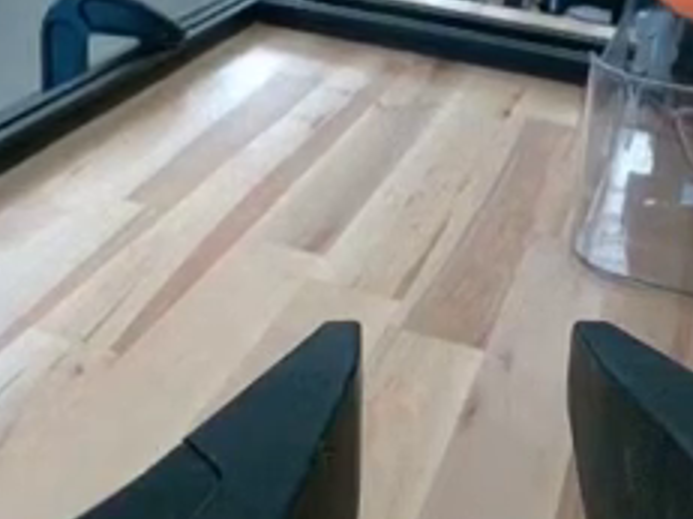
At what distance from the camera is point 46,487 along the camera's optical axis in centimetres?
33.2

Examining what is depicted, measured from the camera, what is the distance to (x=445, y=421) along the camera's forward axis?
37.6 centimetres

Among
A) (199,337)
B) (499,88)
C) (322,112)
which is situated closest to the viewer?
(199,337)

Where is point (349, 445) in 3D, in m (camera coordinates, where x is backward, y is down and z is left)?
(-0.090, 0.017, 0.000)

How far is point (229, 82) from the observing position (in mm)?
671

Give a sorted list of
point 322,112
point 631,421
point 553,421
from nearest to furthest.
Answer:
point 631,421, point 553,421, point 322,112

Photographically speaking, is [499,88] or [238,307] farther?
[499,88]

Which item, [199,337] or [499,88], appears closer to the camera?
[199,337]

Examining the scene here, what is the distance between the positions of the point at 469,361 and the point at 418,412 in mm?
42

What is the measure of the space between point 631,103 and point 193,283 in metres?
0.217

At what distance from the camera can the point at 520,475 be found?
13.94 inches

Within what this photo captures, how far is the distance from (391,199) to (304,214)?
0.053 metres

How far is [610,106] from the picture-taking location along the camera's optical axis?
1.460ft

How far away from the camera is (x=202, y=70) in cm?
69.0

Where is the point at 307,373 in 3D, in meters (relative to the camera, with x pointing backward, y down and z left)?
(-0.091, 0.010, 0.003)

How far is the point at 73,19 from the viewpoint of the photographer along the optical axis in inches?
26.28

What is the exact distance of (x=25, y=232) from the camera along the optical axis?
1.553 ft

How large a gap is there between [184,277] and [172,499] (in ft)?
1.273

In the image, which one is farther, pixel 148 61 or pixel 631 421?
pixel 148 61

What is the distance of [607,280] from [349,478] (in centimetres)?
40.9

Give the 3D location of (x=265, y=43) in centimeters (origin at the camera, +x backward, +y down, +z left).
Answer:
(-75.0, -16.8, 6.2)

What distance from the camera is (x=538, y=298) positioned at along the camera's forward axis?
46.1 centimetres

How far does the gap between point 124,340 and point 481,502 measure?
16.0 cm
